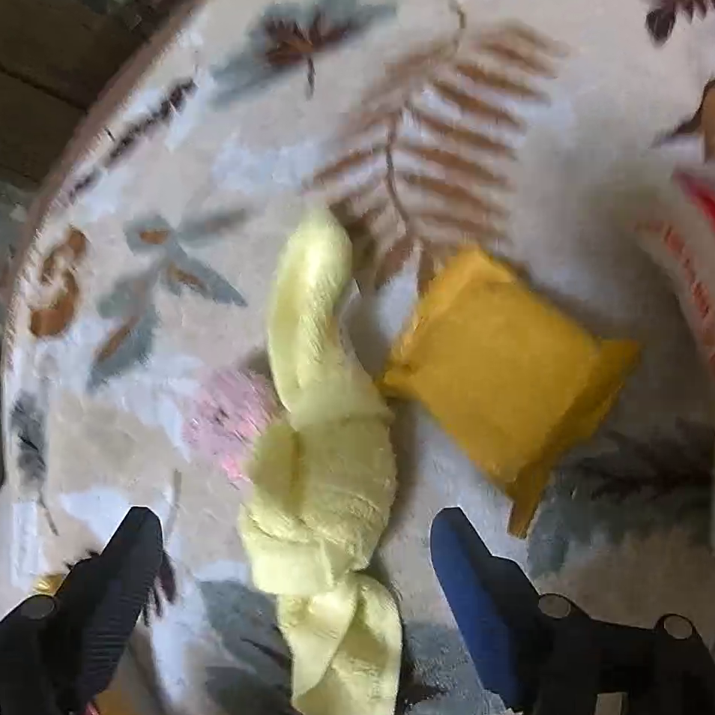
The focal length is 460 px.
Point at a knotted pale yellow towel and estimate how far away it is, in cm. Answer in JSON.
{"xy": [324, 477], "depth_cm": 14.4}
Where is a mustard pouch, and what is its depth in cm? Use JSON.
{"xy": [504, 372], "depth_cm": 12.0}
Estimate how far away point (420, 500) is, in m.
0.15
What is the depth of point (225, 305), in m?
0.22
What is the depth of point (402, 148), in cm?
18.1
